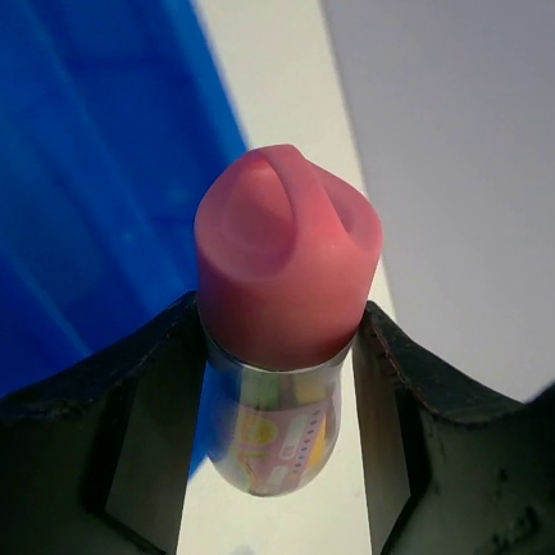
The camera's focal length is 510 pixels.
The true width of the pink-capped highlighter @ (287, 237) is 3.7 cm.
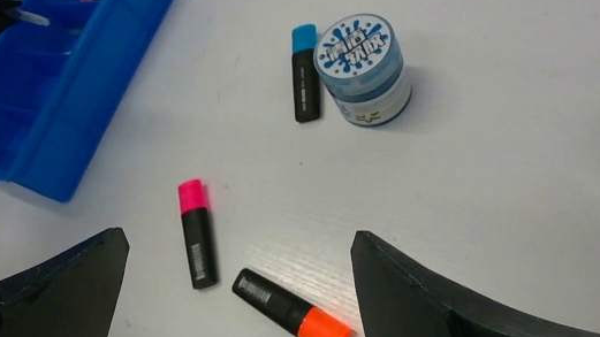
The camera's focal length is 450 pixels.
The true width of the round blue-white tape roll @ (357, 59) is 6.0 cm.
